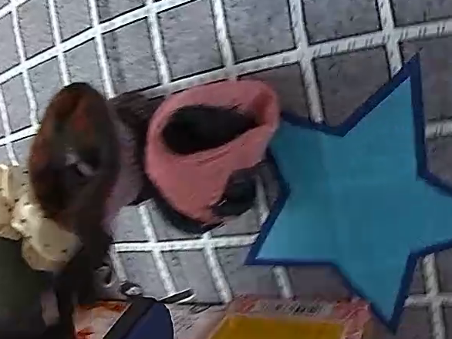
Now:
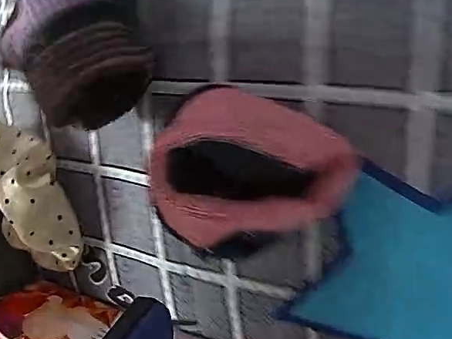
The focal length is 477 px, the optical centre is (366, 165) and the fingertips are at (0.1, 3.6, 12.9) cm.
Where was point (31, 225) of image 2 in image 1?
[46, 238]
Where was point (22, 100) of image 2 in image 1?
[24, 145]
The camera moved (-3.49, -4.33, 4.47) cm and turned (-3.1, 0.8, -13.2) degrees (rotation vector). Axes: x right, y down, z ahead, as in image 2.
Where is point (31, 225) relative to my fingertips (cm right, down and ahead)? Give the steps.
Match in image 1: (46, 238)
Lens distortion: too large to triangulate
Depth by eye: about 19.0 cm
Right of the camera: about -16.4 cm
Down from the camera: about 3.0 cm
From the fingertips = (right, down, depth) - fingertips = (-16.4, 3.0, 19.0) - (0.1, 3.6, 12.9) = (-16.5, -0.6, 6.1) cm
If I closed now, would that point be between the fingertips? no
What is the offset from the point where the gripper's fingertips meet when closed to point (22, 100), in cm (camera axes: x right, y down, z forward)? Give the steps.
Match in image 1: (24, 145)
Lens distortion: too large to triangulate
Depth by eye: about 21.0 cm
Right of the camera: about -18.9 cm
Down from the camera: about -3.5 cm
From the fingertips = (right, down, depth) - fingertips = (-18.9, -3.5, 21.0) - (0.1, 3.6, 12.9) = (-19.0, -7.1, 8.1) cm
If I closed now, would that point be between the fingertips? no
